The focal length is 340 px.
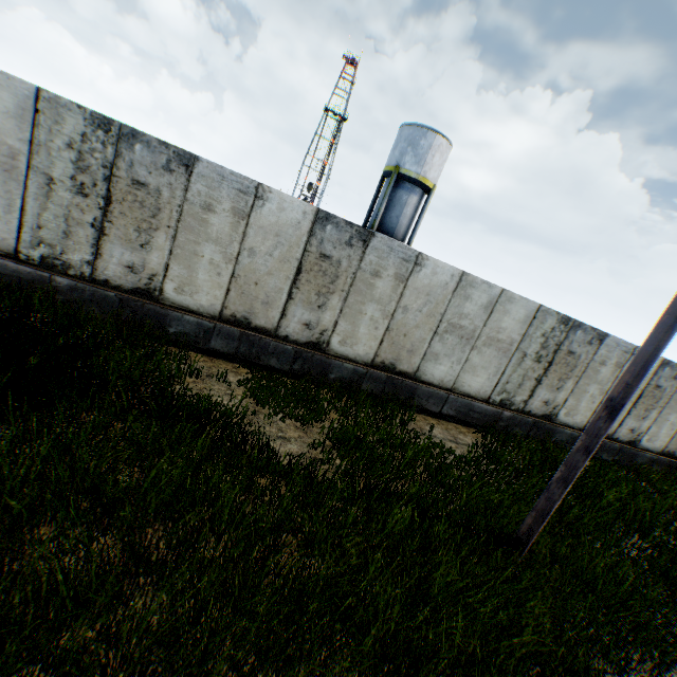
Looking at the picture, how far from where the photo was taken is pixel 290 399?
22.8ft

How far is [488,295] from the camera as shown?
326 inches

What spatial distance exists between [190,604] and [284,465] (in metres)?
2.22

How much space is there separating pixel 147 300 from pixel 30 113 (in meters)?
3.45

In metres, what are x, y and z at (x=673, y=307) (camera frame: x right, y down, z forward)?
(3.88, -0.36, 3.92)

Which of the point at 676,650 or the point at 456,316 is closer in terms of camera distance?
the point at 676,650

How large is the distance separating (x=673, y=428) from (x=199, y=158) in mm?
15789

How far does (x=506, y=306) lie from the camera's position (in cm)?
848

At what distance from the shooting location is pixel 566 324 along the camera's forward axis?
899 cm

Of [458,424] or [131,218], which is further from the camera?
[458,424]

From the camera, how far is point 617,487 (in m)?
8.47

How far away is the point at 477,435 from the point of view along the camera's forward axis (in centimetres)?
923

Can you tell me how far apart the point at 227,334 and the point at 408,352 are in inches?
170

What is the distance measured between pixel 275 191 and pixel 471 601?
7026 millimetres

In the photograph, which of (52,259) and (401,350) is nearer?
(52,259)

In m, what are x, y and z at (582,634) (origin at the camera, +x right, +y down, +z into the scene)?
(2.88, 3.49, 4.00)

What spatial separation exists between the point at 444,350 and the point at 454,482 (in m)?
3.37

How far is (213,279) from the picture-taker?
7.00m

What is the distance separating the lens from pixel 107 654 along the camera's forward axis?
2.28 metres

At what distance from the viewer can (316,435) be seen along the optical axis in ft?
20.3

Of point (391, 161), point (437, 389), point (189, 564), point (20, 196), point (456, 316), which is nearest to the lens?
point (189, 564)

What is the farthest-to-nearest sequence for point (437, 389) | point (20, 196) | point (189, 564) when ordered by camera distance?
1. point (437, 389)
2. point (20, 196)
3. point (189, 564)

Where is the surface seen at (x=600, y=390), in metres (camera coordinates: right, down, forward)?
(7.74, 1.55, 10.01)
